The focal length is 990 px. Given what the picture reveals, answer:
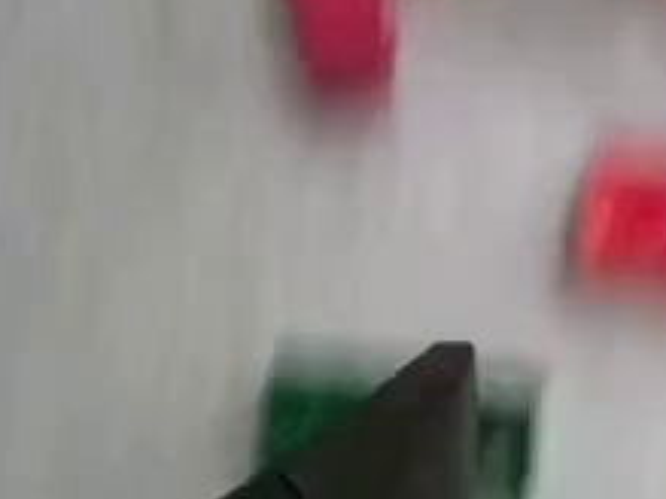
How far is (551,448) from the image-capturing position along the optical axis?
9.85 inches

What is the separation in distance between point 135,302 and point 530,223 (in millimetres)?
105

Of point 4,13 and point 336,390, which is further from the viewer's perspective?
point 4,13

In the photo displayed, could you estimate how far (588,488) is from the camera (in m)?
0.246

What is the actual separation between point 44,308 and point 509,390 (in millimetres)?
119

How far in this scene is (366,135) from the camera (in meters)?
0.280

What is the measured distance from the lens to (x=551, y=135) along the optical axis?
276mm

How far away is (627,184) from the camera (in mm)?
247

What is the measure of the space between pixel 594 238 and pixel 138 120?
128 millimetres

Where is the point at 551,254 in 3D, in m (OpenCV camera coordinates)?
(0.060, 0.001, 0.265)

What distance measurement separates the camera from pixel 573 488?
247 millimetres

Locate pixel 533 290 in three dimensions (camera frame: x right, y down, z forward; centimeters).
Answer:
(5.4, 1.1, 26.3)

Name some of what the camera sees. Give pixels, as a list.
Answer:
- green block [323, 418]

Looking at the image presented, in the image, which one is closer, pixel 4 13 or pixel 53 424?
pixel 53 424

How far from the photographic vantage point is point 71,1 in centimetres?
29.9

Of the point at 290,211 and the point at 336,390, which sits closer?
the point at 336,390

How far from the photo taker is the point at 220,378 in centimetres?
26.3

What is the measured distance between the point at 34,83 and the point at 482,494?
0.165 metres
